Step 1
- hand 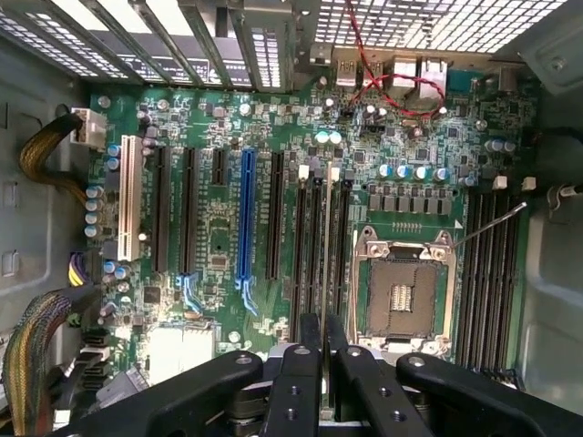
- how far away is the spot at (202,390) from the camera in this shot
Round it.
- 9 cm
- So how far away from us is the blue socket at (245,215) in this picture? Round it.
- 25 cm
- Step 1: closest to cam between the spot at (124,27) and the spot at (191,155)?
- The spot at (124,27)
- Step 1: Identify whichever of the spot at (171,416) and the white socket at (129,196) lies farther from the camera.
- The white socket at (129,196)
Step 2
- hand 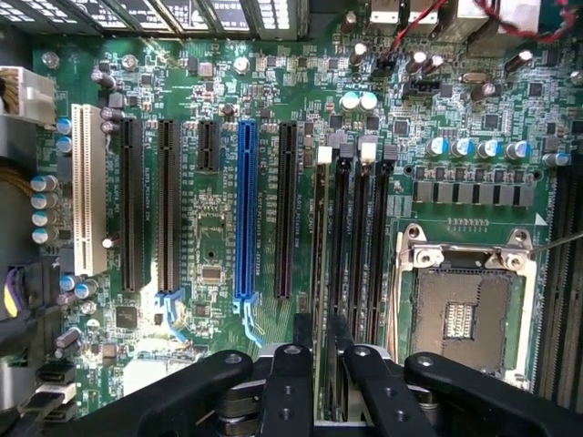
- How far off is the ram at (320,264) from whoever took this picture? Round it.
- 19 cm
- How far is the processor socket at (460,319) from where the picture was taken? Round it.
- 19 cm
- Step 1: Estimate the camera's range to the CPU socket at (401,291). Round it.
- 26 cm
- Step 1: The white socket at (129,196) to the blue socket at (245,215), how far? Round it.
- 8 cm
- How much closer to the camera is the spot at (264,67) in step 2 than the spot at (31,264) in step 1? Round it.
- 3 cm
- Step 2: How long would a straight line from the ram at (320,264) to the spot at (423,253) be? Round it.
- 5 cm
